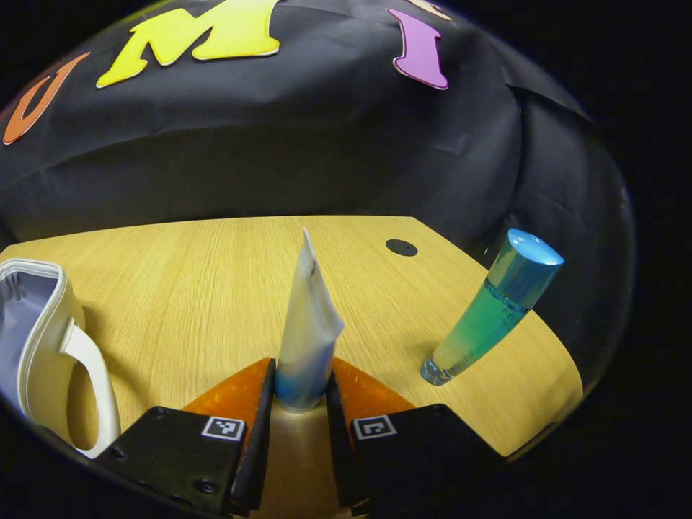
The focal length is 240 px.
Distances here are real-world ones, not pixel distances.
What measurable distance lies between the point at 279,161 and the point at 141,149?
245 millimetres

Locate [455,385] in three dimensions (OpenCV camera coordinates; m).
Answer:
(0.100, 0.119, 0.152)

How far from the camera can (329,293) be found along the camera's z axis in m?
0.232

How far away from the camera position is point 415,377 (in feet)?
0.515

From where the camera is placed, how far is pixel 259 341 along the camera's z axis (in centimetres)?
16.1

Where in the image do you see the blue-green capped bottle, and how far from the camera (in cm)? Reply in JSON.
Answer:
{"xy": [487, 311], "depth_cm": 11.3}

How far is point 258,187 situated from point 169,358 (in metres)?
0.328

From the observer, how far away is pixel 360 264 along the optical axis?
29.2 centimetres

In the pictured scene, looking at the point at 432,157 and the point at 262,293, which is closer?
the point at 262,293

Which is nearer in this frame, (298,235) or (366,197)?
(298,235)

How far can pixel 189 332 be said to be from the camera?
147 mm

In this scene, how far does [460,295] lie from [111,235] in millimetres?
569

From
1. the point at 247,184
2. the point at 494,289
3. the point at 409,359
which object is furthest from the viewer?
the point at 247,184

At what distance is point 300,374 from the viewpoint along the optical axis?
0.096 m

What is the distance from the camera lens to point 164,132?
0.709 feet

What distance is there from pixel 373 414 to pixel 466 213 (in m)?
0.645

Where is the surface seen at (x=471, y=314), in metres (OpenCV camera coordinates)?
(0.082, 0.039, 0.127)

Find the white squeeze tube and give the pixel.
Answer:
(307,329)

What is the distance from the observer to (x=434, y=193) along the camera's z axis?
0.501m
